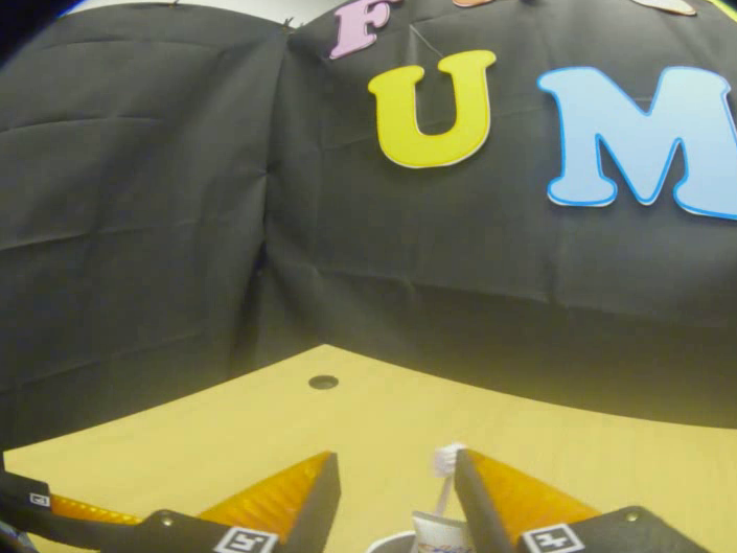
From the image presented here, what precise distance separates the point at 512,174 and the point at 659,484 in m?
0.611

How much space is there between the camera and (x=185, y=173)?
846 millimetres

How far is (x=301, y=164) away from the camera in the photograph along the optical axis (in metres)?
0.941

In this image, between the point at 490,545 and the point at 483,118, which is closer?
the point at 490,545

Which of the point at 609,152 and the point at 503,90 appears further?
the point at 503,90

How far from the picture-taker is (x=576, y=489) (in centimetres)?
26.4

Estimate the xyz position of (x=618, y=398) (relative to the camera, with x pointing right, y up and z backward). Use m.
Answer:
(0.416, -0.223, -0.411)

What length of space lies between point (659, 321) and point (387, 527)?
1.637 ft

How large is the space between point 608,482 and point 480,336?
39.3cm

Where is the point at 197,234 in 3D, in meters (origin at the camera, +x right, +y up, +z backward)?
(-0.500, 0.148, -0.885)

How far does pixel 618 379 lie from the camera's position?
1.361ft

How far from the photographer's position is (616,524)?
0.143ft

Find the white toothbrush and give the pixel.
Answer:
[445,469]

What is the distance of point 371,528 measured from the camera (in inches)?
9.72

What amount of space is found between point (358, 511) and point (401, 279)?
54.1 centimetres

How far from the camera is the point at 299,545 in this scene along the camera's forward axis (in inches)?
2.48

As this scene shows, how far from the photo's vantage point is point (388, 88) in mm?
723

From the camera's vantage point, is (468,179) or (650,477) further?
(468,179)
